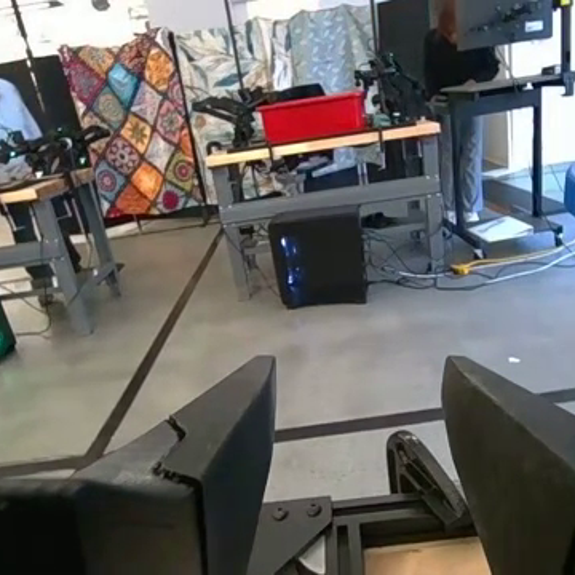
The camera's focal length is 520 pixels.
- Using the wrist camera's axes, express the position of the red box near (321, 117) relative to the patterned cloth near (123, 80) as left/right, up/down and forward/back distances. In mm, please.
- right: 1764 millimeters, then down: 1015 millimeters, then back: 1985 millimeters
- Does the width of the red box near (321, 117) fall short of 500 millimeters? Yes or no?
- yes
